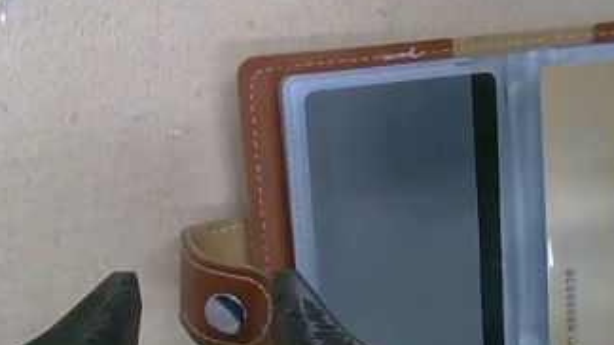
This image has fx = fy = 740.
1. After a quarter turn to the left, which edge would the dark grey card @ (400, 152) be closer to, the bottom or top?
[A] bottom
[B] top
[B]
2. If the dark grey card @ (400, 152) must end up exactly halfway across the photo, which way does it travel, left or right?
[A] left
[B] right
[A]
3. A card covers exactly one half of the image, left or right. Which half must it be if the part of the card holder @ (455, 186) is showing?
[A] right
[B] left
[B]
4. Which way should I slide the picture under the crop box to centre the card holder @ (455, 186), right or left?
[A] left
[B] right
[A]
